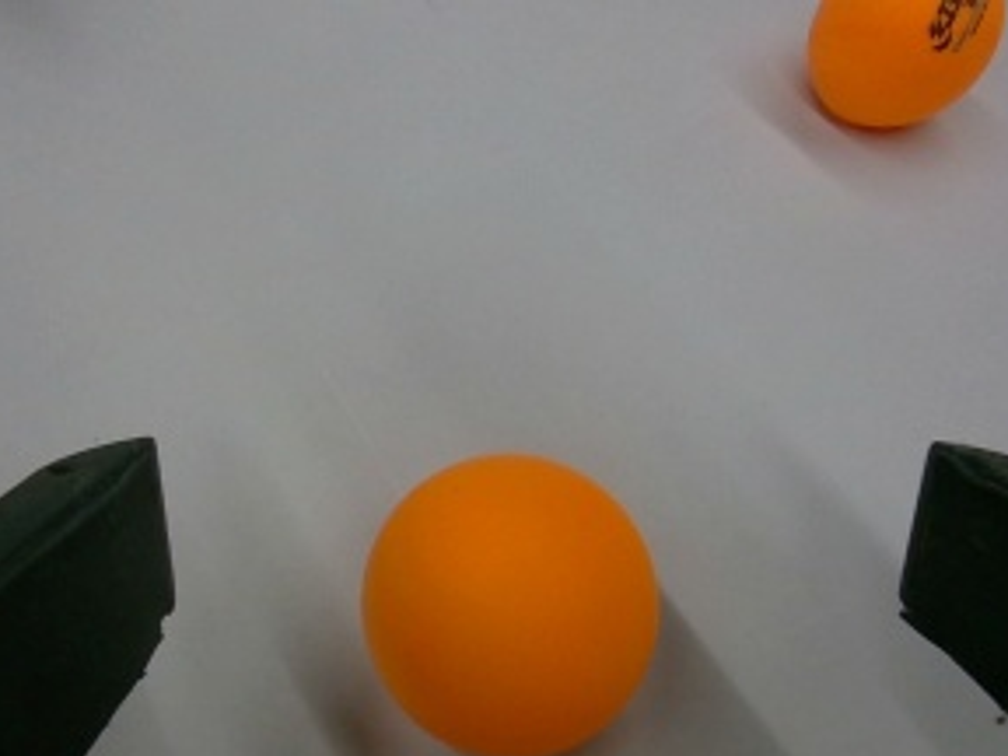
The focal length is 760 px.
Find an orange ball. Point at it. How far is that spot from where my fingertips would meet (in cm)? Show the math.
Where the fingertips would meet: at (531, 463), depth ≈ 11.2 cm
Orange ball: at (512, 586), depth ≈ 8.7 cm
Ahead = object depth − fingertip depth = 8.7 − 11.2 = -2.5 cm
Right of the fingertips ≈ -0.4 cm
Down from the fingertips ≈ 1.3 cm
Total distance = √(ahead² + right² + down²) = √((-2.5)² + (-0.4)² + 1.3²) = 2.8 cm
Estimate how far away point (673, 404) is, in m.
0.14
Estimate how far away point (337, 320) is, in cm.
14.9
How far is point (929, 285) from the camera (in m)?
0.16
